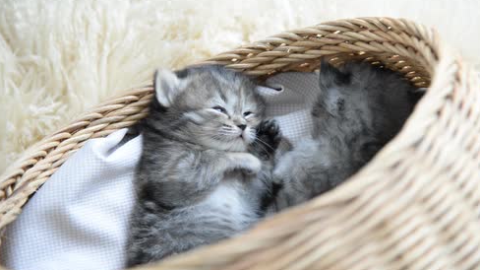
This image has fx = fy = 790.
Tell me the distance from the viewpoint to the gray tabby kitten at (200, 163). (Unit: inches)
19.8 inches

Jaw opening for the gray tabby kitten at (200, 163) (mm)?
85 millimeters

